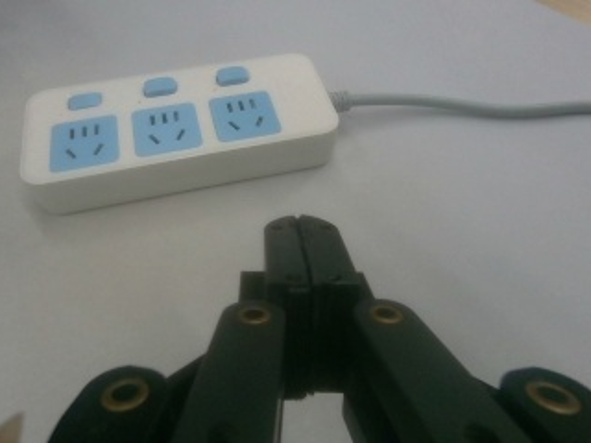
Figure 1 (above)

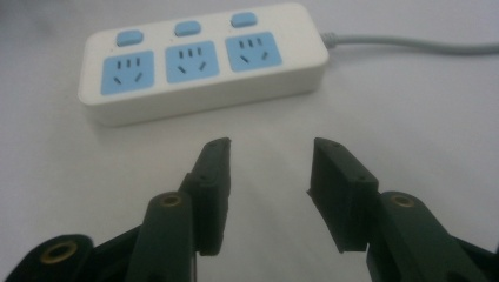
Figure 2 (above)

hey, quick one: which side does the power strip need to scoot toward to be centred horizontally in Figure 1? Right
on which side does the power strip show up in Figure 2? Left
